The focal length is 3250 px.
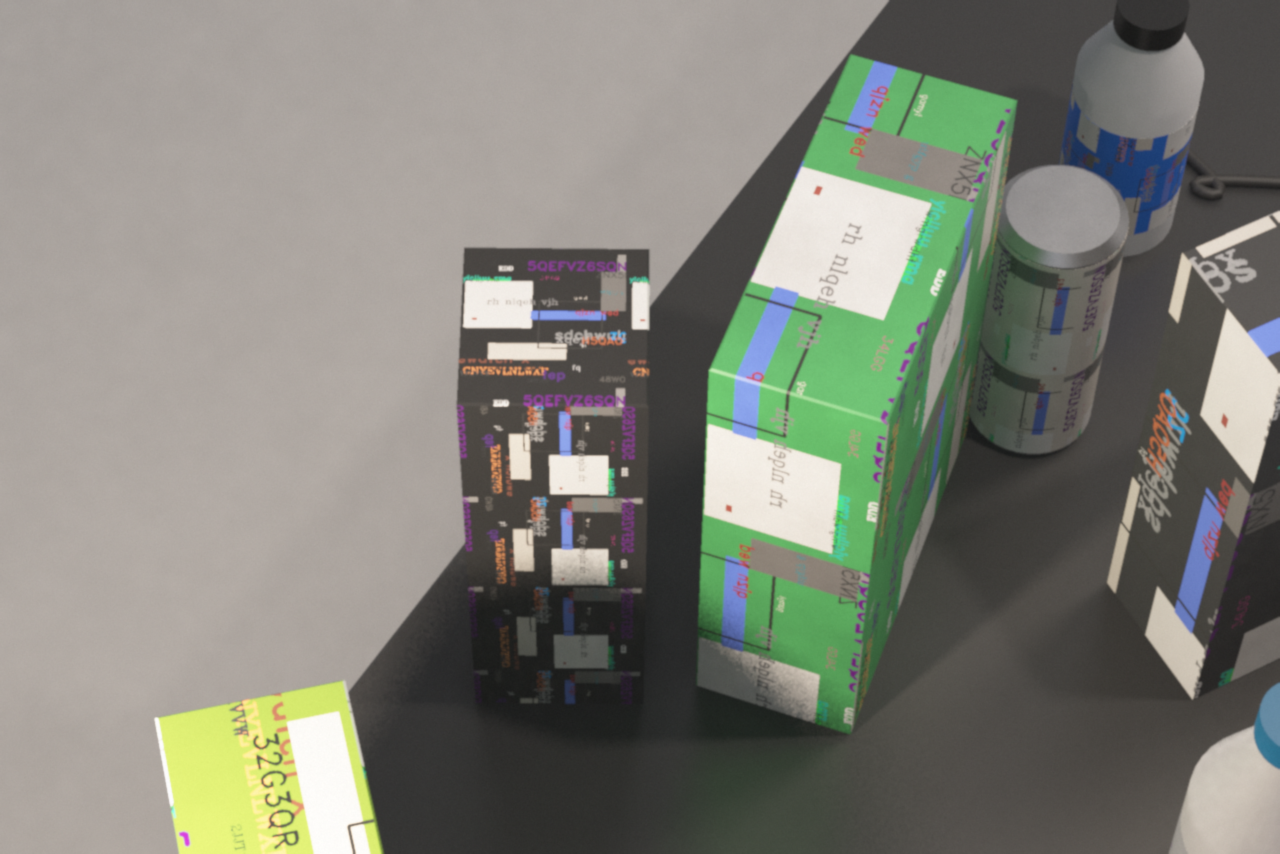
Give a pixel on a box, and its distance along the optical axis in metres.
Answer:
(847, 389), 1.131 metres

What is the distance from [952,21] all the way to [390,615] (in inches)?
29.36

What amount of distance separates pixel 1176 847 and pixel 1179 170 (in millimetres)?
370

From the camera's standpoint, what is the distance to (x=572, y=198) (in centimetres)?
233.3

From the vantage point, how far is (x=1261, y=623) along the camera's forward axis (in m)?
1.281

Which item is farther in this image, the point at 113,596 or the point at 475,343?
the point at 113,596

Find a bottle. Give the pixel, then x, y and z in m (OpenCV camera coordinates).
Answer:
[1137,112], at (0.209, -0.132, 1.364)

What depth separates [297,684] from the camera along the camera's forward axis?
209.2cm

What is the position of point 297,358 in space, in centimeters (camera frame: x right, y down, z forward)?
(-23.7, -4.7, 224.7)

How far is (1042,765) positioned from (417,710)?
0.250 m

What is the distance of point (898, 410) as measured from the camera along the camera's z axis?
1.142 metres

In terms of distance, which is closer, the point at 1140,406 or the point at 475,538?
the point at 475,538

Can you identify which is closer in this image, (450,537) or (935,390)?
(935,390)

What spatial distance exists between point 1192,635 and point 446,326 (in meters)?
1.055

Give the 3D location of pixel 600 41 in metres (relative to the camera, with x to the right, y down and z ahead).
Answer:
(-0.029, -0.288, 2.422)

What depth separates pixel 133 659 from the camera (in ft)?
6.898

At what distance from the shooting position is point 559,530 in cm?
120.2

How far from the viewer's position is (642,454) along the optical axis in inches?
45.75

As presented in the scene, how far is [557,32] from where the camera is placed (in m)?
2.427
